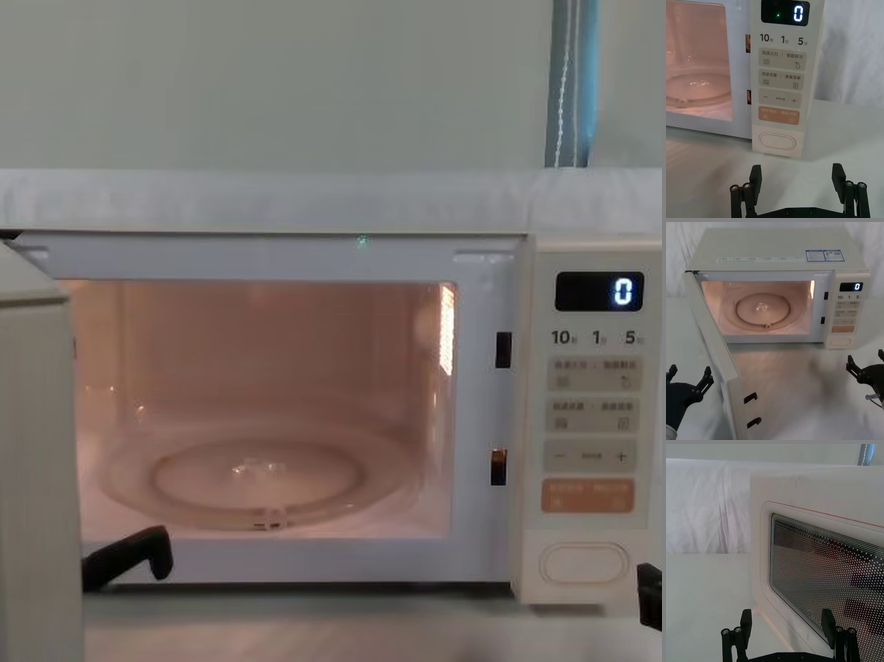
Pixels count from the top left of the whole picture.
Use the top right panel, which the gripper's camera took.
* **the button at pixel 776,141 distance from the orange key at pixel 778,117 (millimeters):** 44
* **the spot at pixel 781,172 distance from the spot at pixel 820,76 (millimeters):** 391
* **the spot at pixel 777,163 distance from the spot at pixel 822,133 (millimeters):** 128
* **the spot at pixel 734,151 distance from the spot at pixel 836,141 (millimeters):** 198
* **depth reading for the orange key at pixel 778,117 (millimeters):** 256
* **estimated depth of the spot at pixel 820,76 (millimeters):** 580
